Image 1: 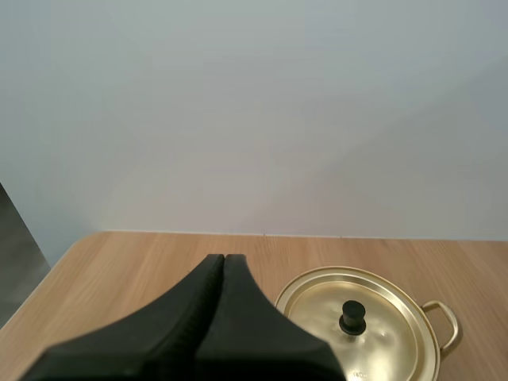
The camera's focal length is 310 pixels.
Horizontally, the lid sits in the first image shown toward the right.
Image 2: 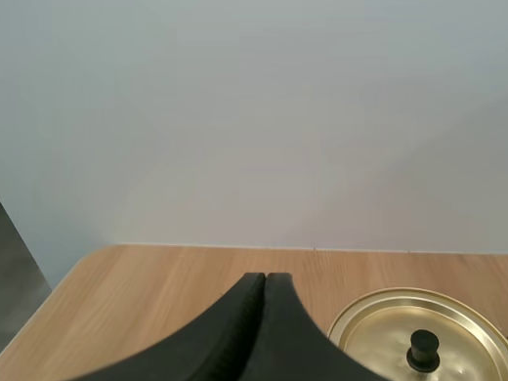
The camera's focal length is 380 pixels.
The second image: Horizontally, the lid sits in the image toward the right.
